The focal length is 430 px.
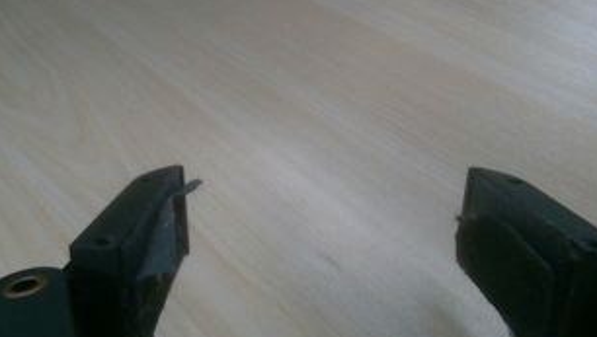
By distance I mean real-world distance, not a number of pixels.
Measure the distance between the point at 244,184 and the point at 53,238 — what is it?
0.07 meters

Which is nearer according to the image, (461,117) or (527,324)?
(527,324)

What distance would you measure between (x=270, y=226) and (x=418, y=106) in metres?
0.07

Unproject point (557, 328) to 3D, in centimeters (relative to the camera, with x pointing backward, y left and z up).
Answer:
(-7.1, -4.2, -2.6)

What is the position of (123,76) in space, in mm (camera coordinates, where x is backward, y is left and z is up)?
(-202, 85, 44)

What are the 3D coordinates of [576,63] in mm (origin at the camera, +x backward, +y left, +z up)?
(-169, -109, 41)

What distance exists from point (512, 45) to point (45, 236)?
0.20 meters

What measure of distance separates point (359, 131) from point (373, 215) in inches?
1.43

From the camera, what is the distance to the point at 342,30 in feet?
0.65

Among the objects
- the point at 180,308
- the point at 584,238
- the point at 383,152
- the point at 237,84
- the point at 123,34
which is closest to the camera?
the point at 584,238

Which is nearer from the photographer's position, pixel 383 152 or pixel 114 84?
pixel 383 152

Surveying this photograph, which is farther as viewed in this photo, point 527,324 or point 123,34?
point 123,34

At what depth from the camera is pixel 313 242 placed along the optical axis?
143mm

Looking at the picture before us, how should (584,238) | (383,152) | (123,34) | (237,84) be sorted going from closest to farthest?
(584,238), (383,152), (237,84), (123,34)

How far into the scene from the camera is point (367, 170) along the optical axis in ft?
0.51

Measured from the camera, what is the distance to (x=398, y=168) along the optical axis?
154 mm

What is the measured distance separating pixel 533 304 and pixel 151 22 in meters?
0.22

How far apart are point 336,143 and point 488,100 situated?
61mm

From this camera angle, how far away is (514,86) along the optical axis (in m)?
0.17

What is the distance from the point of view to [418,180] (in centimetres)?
15.0

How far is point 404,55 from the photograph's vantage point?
0.602 ft

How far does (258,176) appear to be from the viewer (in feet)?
0.53

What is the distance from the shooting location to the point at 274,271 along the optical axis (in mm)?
139
